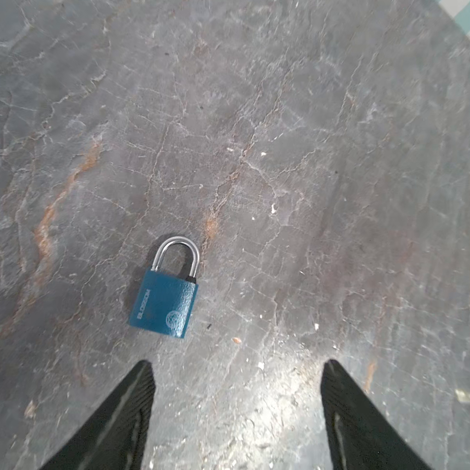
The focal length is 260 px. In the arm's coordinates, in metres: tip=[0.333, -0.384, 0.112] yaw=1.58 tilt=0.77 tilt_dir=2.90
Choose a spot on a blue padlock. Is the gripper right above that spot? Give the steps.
Blue padlock: at (165, 302)
Going straight down, the gripper lands at: (200, 342)
Offset right in the image ≈ -0.026 m
Offset up in the image ≈ 0.025 m
Image right, in the arm's axes = (cos(yaw), sin(yaw)) = (cos(1.58), sin(1.58)) = (-0.009, 1.000)
Image up, in the arm's axes = (-sin(yaw), cos(yaw)) = (-1.000, -0.009)
Move = offset right · image right + offset up · image up = -0.026 · (-0.009, 1.000) + 0.025 · (-1.000, -0.009) = (-0.025, -0.026) m
Goal = tip + move = (0.333, -0.384) + (-0.025, -0.026) = (0.308, -0.410) m
Length of the move = √((-0.025)² + (-0.026)²) = 0.036 m
Lined up (within 0.02 m)? 0.036 ≥ 0.02, so no
